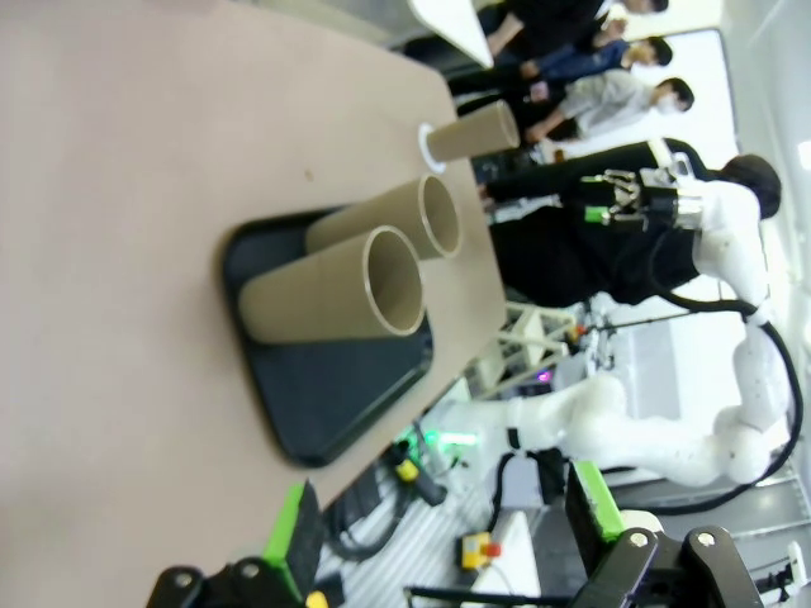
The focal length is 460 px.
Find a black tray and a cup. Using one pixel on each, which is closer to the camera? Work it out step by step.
Black tray: at (325, 392), depth ≈ 49.9 cm
Cup: at (352, 290), depth ≈ 33.2 cm
Comparison: 33.2 < 49.9
Closer to the camera: cup
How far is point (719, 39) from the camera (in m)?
2.47
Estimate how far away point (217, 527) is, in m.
0.35
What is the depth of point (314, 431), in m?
0.47
